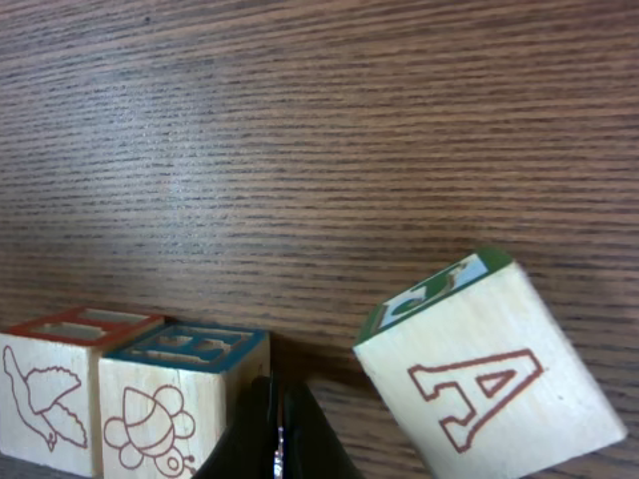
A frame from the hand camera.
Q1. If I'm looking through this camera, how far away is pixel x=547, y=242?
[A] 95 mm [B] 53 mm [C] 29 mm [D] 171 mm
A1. [A] 95 mm

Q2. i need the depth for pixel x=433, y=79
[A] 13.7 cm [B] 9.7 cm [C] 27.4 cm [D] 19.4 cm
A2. [B] 9.7 cm

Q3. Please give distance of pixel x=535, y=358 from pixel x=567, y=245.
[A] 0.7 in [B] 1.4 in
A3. [B] 1.4 in

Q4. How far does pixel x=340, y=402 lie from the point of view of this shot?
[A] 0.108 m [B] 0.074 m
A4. [A] 0.108 m

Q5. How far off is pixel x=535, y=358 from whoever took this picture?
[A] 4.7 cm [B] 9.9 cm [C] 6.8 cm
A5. [C] 6.8 cm

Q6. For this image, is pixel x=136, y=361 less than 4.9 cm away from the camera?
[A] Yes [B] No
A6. [B] No

